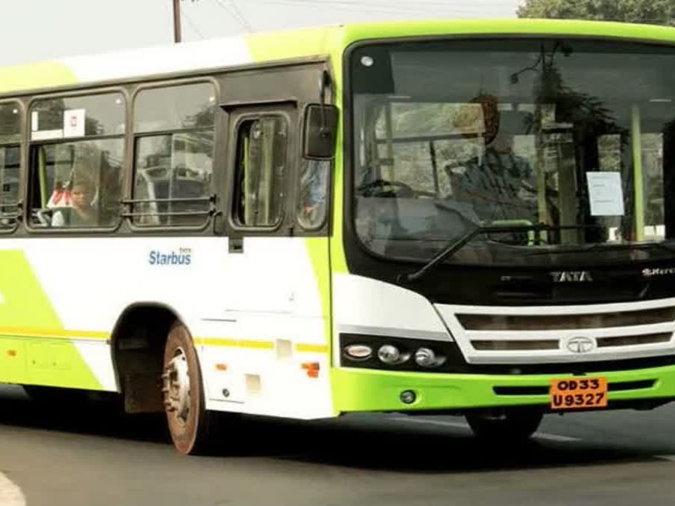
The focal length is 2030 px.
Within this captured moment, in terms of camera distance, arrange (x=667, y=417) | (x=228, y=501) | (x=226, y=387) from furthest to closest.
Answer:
1. (x=667, y=417)
2. (x=226, y=387)
3. (x=228, y=501)

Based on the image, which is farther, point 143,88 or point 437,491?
point 143,88

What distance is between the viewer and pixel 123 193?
50.1 feet

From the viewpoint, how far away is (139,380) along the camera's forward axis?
15.3 metres

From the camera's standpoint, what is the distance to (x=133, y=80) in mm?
15289

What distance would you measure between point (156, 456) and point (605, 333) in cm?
362

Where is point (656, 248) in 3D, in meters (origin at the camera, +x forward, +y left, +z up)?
(13.04, -2.05, 0.03)

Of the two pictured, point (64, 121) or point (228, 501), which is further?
point (64, 121)

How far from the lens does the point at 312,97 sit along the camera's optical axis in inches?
516

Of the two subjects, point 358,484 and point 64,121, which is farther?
point 64,121

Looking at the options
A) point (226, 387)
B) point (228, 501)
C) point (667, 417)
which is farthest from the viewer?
point (667, 417)

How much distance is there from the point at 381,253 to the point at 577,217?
51.7 inches

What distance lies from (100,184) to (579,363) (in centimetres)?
455

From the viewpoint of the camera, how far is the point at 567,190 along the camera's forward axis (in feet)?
42.3

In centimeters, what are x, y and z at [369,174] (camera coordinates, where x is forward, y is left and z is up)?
(1264, -20, 49)

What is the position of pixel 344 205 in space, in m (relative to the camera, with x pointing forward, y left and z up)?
(12.60, -0.04, 0.29)

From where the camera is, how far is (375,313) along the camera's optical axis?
1250cm

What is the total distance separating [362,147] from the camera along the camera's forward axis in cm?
1266

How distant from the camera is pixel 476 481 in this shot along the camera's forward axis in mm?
12332

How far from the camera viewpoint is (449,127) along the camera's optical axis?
12.8 meters

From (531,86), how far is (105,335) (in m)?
4.18

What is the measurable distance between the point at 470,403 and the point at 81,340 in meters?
4.23

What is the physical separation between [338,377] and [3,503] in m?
2.21
